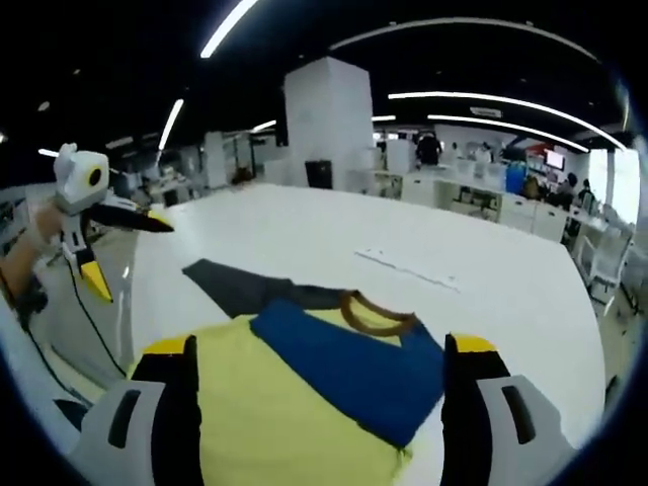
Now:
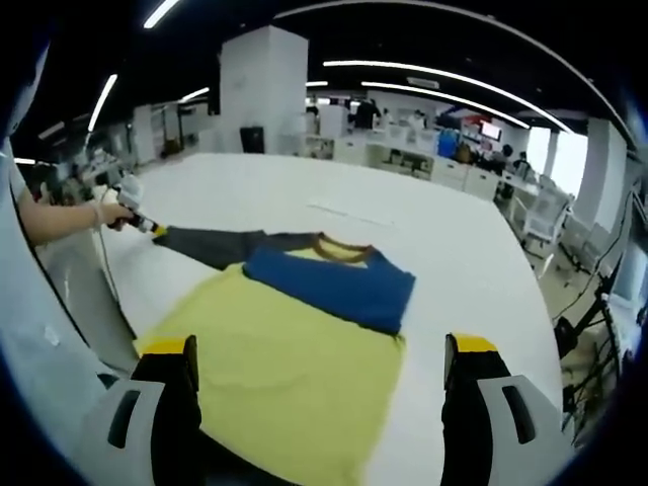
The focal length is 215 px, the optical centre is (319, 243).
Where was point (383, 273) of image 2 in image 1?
[419, 357]
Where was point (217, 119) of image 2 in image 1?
[285, 151]
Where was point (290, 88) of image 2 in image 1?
[355, 122]
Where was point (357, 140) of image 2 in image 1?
[425, 176]
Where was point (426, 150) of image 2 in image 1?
[494, 186]
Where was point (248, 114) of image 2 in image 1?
[315, 148]
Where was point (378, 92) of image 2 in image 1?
[445, 126]
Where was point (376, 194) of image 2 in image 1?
[435, 241]
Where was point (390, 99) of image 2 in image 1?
[457, 133]
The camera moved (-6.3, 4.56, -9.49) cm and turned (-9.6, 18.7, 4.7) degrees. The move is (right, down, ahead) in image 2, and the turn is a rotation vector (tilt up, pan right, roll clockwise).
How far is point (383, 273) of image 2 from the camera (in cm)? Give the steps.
Same point in image 1: (419, 357)
Lens distortion: too large to triangulate
Depth by eye ≈ 39.8 cm
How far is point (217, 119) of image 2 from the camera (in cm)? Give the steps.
Same point in image 1: (285, 151)
Lens distortion: too large to triangulate
Depth by eye ≈ 284.2 cm
